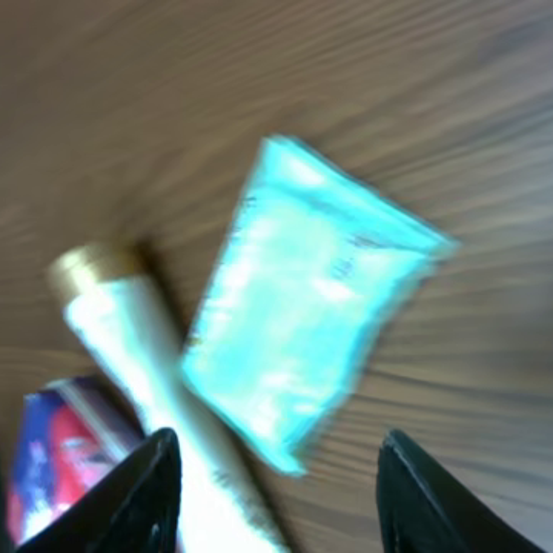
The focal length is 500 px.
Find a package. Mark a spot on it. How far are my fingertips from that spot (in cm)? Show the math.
Where the fingertips would meet: at (275, 456), depth ≈ 9.5 cm
Package: at (327, 255), depth ≈ 20.4 cm
Ahead = object depth - fingertip depth = 20.4 - 9.5 = 10.9 cm
Right of the fingertips ≈ 2.1 cm
Down from the fingertips ≈ -4.2 cm
Total distance = √(ahead² + right² + down²) = √(10.9² + 2.1² + (-4.2)²) = 11.9 cm
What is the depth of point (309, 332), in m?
0.213
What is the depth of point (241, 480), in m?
0.255
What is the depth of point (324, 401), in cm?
21.5
